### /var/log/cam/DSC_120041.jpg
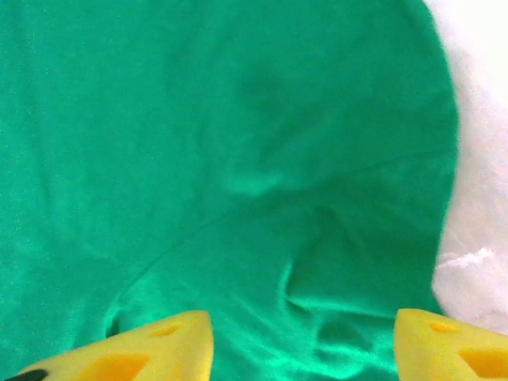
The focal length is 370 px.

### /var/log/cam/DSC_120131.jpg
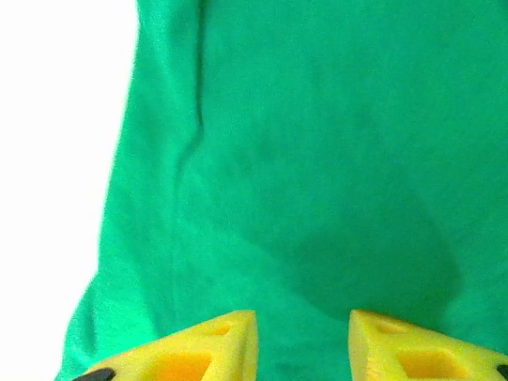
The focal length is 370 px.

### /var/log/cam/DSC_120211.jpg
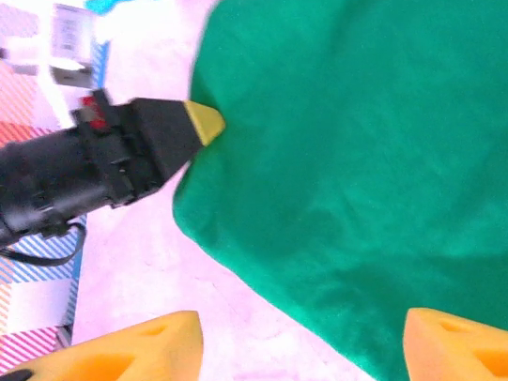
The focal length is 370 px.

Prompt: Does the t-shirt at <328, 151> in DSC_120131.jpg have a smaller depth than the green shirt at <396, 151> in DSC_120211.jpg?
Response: Yes.

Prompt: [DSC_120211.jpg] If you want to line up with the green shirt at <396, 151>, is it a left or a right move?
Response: right

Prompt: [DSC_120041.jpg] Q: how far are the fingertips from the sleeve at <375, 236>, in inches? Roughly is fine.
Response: 2

